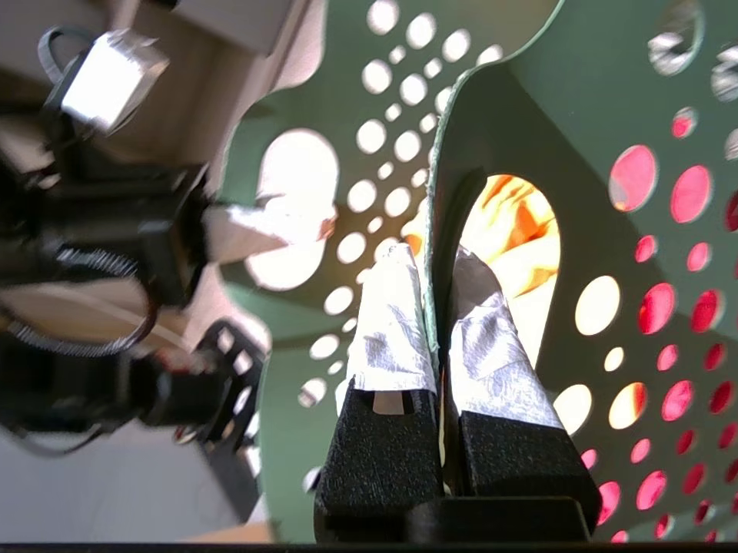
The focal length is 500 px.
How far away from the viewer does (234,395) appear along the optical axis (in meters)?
0.619

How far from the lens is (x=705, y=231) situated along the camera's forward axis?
17.4cm

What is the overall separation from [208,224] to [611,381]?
0.728 feet

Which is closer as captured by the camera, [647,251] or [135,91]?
[647,251]

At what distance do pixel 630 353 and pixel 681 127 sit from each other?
0.081 m

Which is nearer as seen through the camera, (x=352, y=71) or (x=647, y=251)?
(x=647, y=251)

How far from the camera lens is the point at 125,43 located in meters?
0.249

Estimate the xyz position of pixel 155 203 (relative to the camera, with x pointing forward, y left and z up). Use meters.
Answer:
(0.272, 0.116, 0.040)

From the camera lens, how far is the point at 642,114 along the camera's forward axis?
0.468 feet

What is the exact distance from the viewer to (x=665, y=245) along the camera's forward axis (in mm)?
170

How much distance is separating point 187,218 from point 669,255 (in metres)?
0.233

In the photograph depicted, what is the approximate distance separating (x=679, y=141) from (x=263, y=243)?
0.213m

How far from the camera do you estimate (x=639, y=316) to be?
0.572ft

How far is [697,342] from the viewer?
0.623 feet

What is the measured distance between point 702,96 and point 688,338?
0.091 metres

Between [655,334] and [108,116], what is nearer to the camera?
[655,334]

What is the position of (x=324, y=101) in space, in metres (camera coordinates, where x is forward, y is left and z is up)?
(0.269, 0.024, 0.095)

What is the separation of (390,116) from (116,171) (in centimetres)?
16.0

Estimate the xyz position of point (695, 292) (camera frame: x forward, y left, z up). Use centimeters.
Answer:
(18.1, -12.3, -0.6)

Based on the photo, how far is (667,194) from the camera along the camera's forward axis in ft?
0.537

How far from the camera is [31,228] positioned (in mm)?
273
